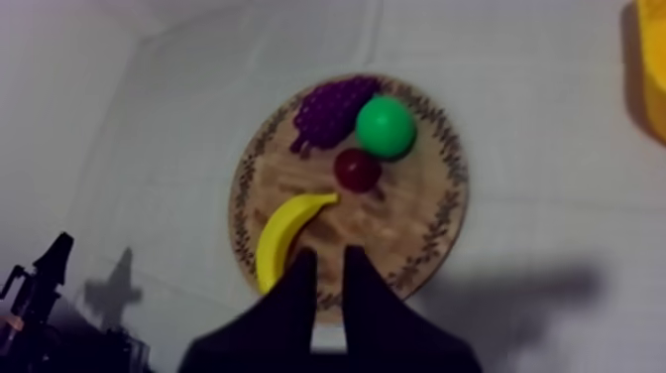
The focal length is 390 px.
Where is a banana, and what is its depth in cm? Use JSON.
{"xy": [281, 233], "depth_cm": 42.1}
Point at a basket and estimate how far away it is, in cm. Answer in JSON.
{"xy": [648, 60], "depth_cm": 25.3}
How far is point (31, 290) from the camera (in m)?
0.37
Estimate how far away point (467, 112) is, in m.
0.42
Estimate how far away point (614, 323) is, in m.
0.28
